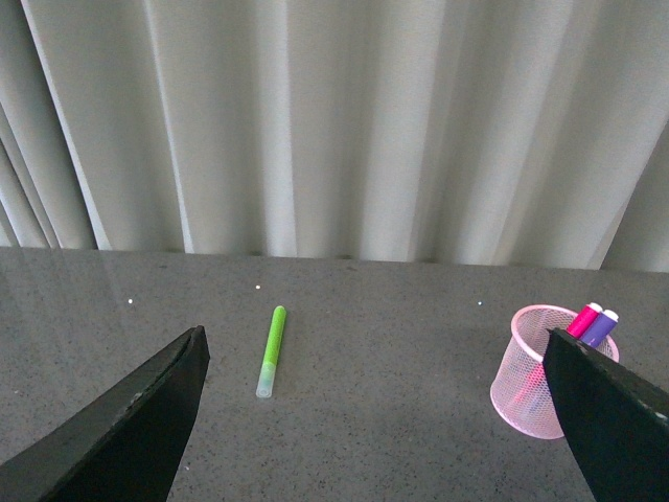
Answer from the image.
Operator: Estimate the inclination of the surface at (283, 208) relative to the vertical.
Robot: 5°
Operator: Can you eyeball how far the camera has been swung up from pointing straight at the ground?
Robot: 59°
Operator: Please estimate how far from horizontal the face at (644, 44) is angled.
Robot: 88°
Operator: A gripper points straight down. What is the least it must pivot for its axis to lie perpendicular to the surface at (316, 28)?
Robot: 87°
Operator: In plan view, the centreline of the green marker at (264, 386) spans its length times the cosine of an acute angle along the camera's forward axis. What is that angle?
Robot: 0°
